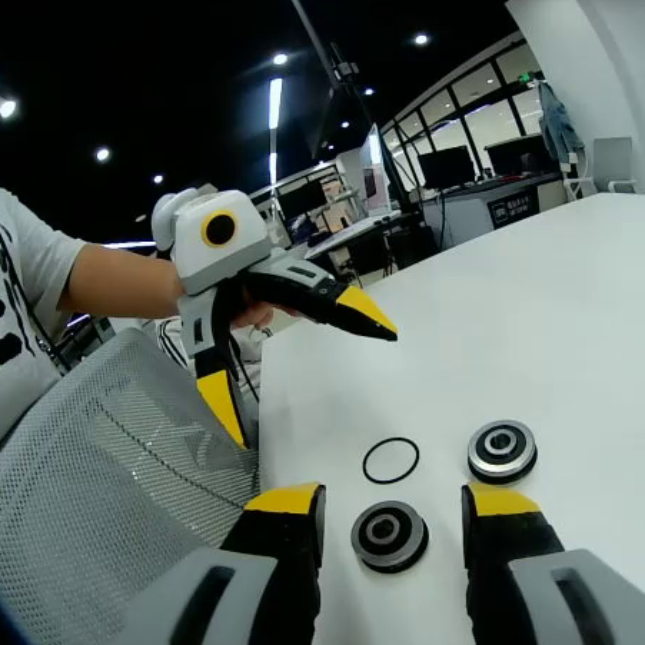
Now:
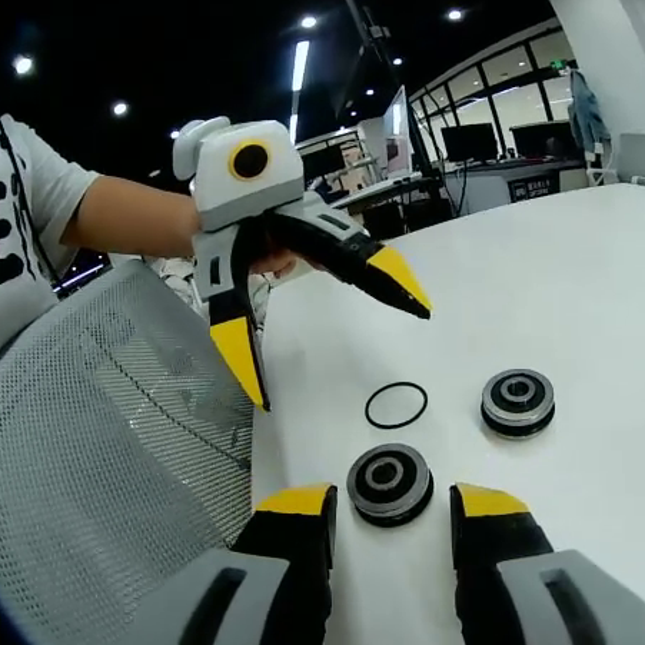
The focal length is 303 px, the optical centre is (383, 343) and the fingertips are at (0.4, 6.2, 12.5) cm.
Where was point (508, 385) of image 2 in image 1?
[491, 438]
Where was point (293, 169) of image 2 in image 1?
[258, 232]
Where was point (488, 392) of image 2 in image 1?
[473, 446]
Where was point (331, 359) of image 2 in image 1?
[324, 414]
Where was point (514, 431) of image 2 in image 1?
[499, 480]
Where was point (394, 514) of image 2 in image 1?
[395, 563]
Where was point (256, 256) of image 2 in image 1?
[236, 311]
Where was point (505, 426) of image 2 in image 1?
[491, 477]
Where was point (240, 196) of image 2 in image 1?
[215, 261]
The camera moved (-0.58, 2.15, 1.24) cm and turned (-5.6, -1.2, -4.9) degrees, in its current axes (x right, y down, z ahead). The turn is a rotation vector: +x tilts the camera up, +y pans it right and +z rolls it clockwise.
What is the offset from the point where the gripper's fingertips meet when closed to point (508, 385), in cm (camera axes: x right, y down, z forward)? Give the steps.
In image 1: (491, 438)
Lens distortion: too large to triangulate
Depth ≈ 15.9 cm
Right of the camera ≈ 7.0 cm
Down from the camera ≈ 2.4 cm
From the fingertips = (right, down, depth) - fingertips = (7.0, 2.4, 15.9) - (0.4, 6.2, 12.5) = (6.6, -3.8, 3.4) cm
Between the fingers? no
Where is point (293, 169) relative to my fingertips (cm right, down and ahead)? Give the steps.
In image 1: (258, 232)
Lens distortion: too large to triangulate
Depth ≈ 17.2 cm
Right of the camera ≈ -6.0 cm
Down from the camera ≈ -11.6 cm
From the fingertips = (right, down, depth) - fingertips = (-6.0, -11.6, 17.2) - (0.4, 6.2, 12.5) = (-6.4, -17.8, 4.7) cm
Between the fingers? no
